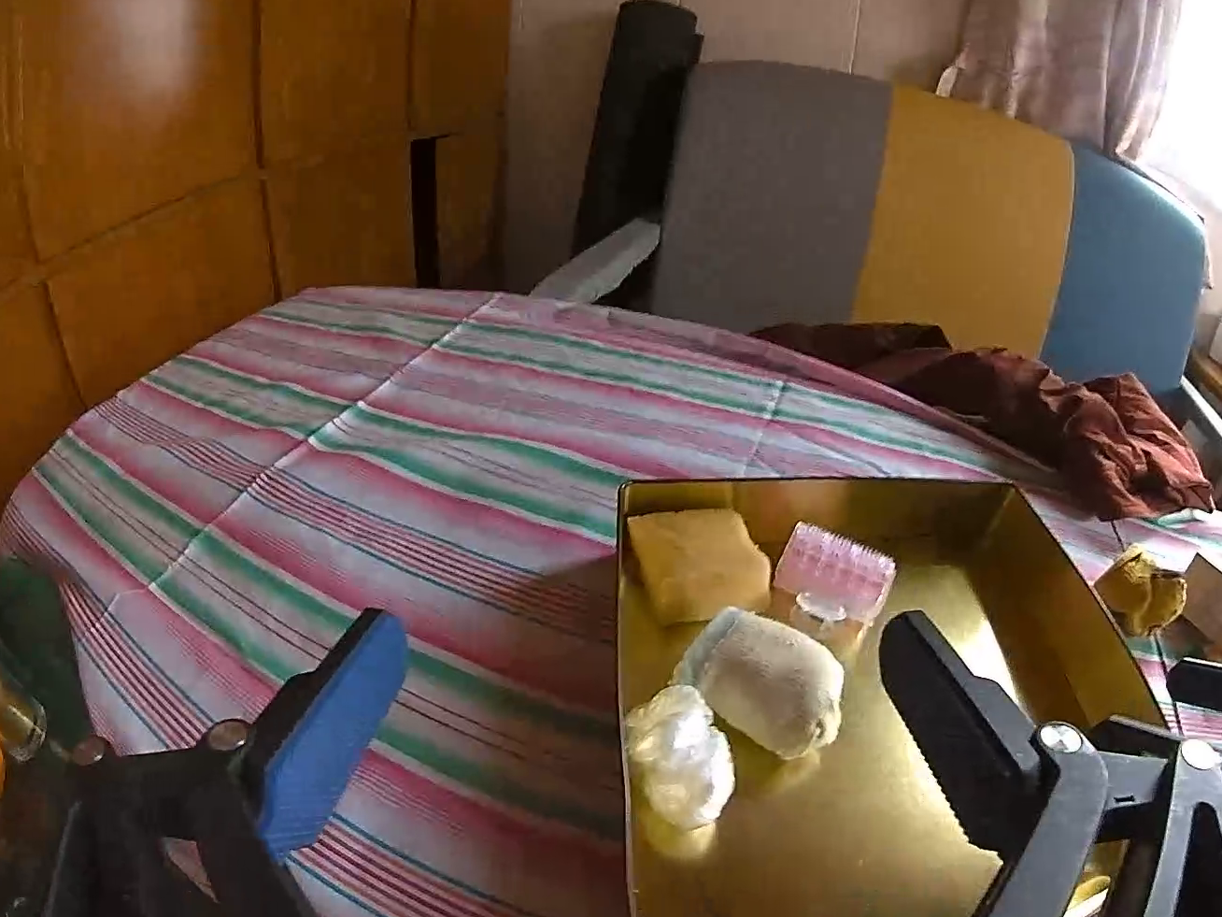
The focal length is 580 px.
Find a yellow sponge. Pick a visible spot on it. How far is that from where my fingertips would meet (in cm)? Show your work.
Where the fingertips would meet: pixel (640, 594), depth ≈ 13.1 cm
Yellow sponge: pixel (703, 565), depth ≈ 29.0 cm
Forward = object depth − fingertip depth = 29.0 − 13.1 = 15.9 cm
Right of the fingertips ≈ 3.2 cm
Down from the fingertips ≈ 2.7 cm
Distance = √(forward² + right² + down²) = √(15.9² + 3.2² + 2.7²) = 16.4 cm
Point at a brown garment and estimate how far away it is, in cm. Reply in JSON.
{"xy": [1119, 454], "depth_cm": 38.8}
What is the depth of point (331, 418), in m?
0.42
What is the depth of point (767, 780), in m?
0.22
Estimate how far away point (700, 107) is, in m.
0.91
